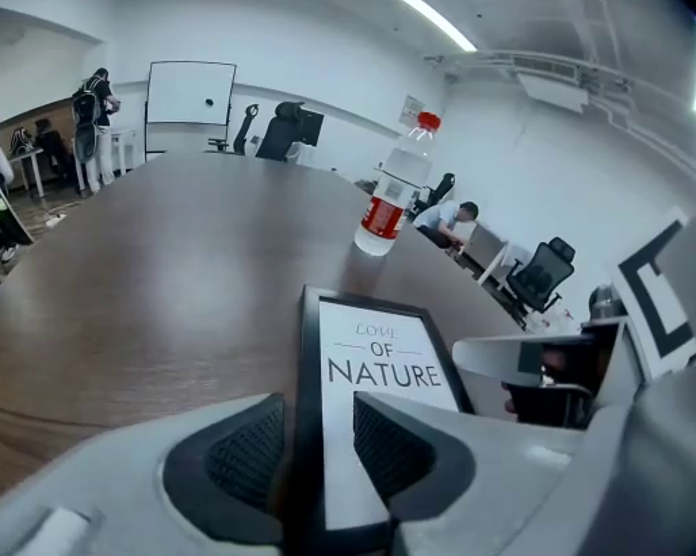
Give me the depth of the surface at (343, 470). Round it.
=> 9 centimeters.
How far off is the surface at (316, 295) from the surface at (343, 470)? Round it.
=> 15 centimeters.
Which lies at a shorter distance from the camera: the surface at (339, 256) or the surface at (316, 295)?
=> The surface at (316, 295).
Tell me the distance from the viewpoint to the surface at (182, 288). Round it.
=> 15 centimeters.
What distance is the surface at (152, 164) from the camera at? Round it.
=> 41 centimeters.
